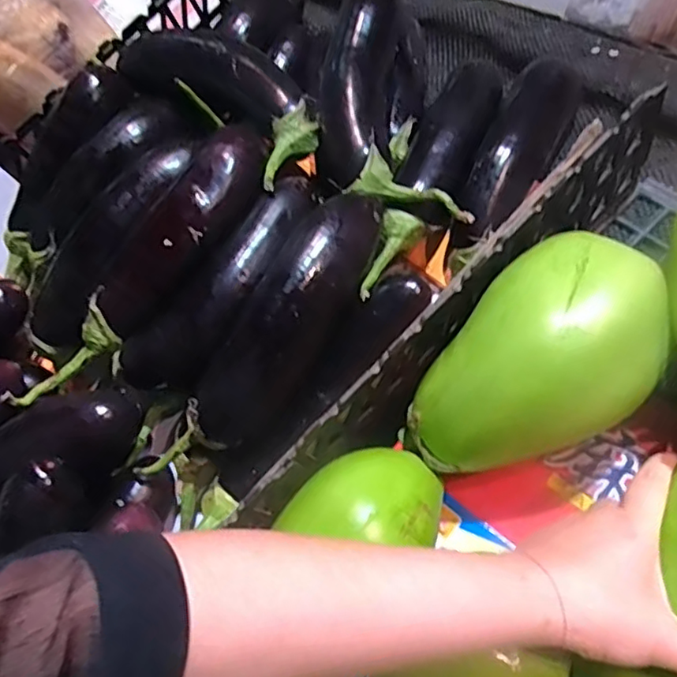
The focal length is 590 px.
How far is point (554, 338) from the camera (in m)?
0.353
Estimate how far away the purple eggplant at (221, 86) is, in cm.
55.0
